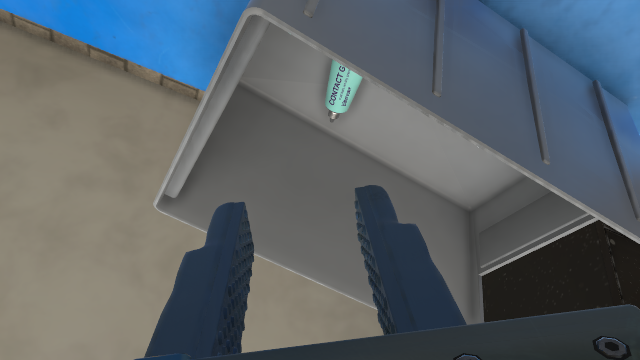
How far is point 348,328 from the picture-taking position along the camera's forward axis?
3.675 ft

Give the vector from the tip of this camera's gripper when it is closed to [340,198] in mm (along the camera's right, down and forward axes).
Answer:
(20, -1, 168)

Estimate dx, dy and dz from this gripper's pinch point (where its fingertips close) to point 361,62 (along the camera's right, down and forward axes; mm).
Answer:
(21, -56, 6)

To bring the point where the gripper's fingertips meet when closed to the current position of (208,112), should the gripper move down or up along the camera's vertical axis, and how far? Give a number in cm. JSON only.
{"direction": "up", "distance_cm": 4.4}

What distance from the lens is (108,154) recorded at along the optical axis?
3.828 ft

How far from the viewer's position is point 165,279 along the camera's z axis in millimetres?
1037

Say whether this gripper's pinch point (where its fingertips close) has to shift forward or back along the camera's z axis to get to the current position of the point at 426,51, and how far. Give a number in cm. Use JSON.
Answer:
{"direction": "forward", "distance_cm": 3.5}

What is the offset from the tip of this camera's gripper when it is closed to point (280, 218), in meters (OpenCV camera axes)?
(-0.019, 0.011, 0.135)

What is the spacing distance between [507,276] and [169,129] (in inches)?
37.47

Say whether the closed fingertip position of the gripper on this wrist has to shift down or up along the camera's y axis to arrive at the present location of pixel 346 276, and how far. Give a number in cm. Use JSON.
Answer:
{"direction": "down", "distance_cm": 4.8}

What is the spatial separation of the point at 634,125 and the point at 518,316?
863 millimetres

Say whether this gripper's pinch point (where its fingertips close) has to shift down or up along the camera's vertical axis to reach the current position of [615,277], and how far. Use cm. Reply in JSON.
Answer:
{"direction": "down", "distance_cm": 16.4}

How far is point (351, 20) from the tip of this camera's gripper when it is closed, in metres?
0.080

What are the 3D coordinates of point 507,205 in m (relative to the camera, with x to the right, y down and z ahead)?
(0.143, 0.019, 0.355)

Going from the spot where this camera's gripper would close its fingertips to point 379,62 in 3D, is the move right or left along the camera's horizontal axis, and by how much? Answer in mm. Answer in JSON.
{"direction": "right", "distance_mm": 28}

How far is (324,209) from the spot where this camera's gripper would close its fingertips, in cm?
15.6

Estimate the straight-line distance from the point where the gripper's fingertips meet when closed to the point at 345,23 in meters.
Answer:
0.076

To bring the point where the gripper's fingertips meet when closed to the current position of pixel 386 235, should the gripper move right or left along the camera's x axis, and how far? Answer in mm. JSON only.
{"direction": "right", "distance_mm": 24}

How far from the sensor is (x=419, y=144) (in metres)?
0.351

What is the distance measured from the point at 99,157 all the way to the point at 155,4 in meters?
0.953
